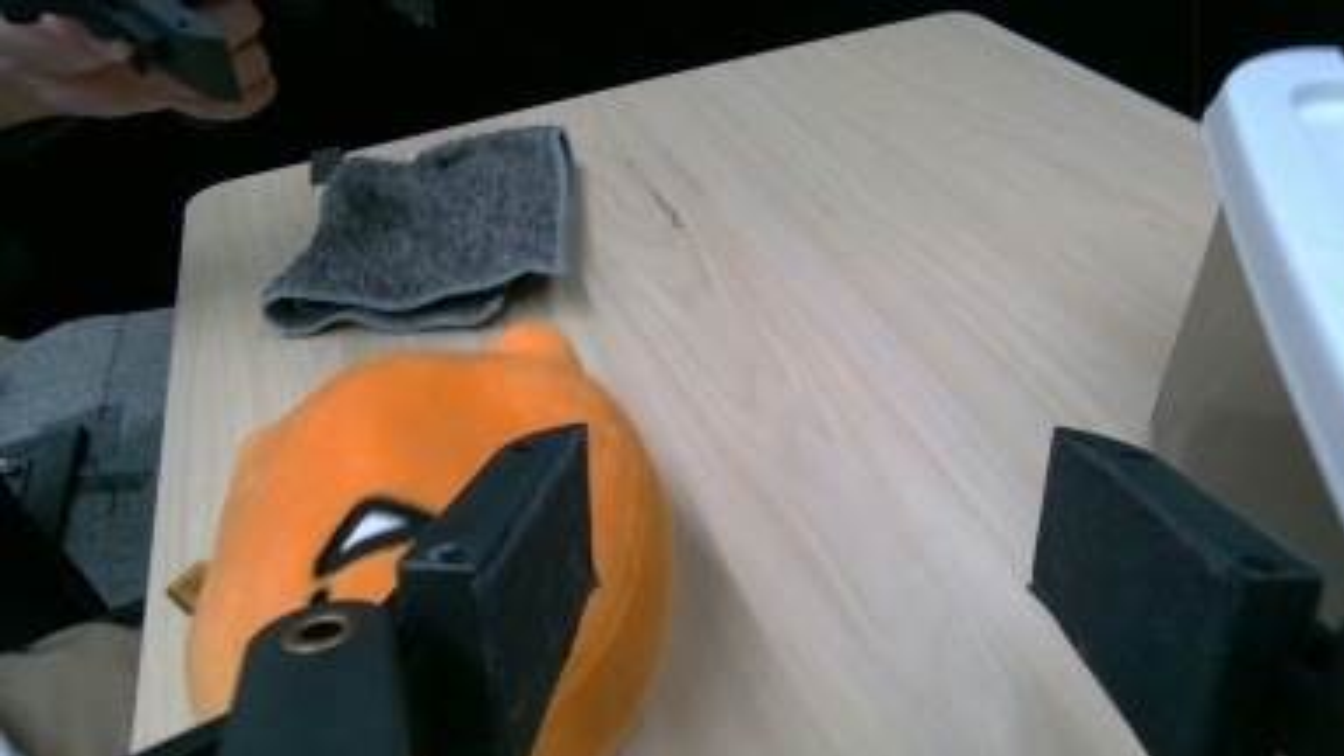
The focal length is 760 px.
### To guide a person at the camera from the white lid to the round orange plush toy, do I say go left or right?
Left.

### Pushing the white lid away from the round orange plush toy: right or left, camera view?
Right.

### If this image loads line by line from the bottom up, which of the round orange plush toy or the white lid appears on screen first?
The round orange plush toy.

